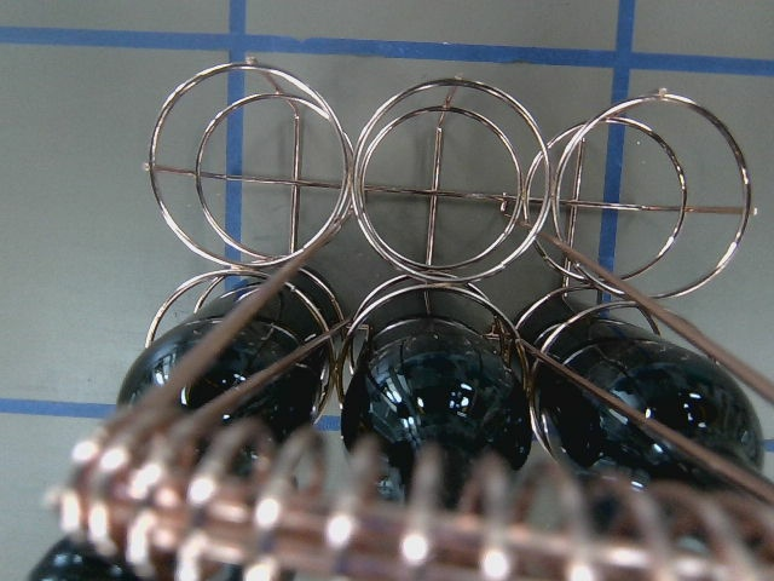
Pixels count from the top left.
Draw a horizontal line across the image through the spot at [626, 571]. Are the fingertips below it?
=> no
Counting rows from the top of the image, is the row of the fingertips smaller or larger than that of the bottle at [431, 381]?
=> larger
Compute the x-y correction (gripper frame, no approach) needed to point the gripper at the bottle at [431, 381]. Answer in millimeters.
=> right by 2 and up by 25
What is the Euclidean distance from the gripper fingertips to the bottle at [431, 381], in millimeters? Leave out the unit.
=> 40
